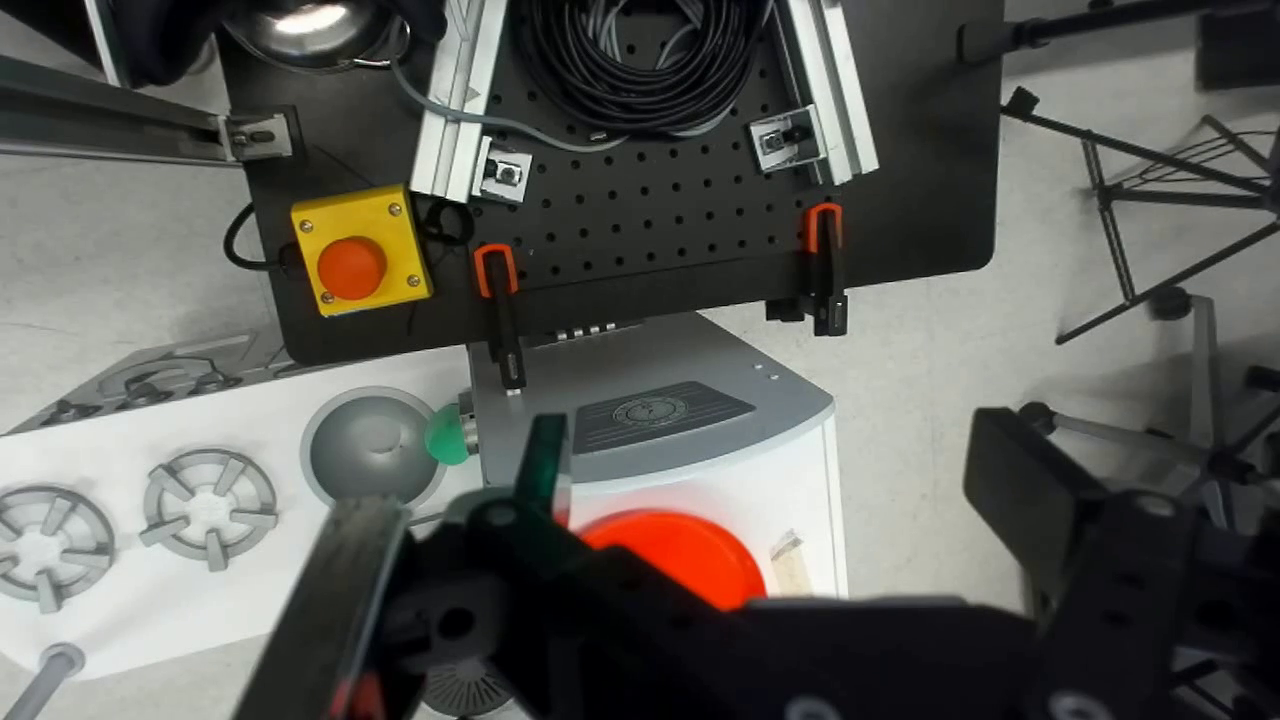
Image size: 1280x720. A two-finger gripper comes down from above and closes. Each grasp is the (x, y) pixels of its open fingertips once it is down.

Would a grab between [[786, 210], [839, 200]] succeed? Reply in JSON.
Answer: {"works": false, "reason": "off_balance"}

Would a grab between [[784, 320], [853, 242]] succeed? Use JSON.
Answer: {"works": true}

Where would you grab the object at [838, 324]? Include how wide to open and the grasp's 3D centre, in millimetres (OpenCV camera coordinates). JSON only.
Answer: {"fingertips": [[790, 273], [848, 262]], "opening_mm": 53, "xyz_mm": [150, -76, 606]}

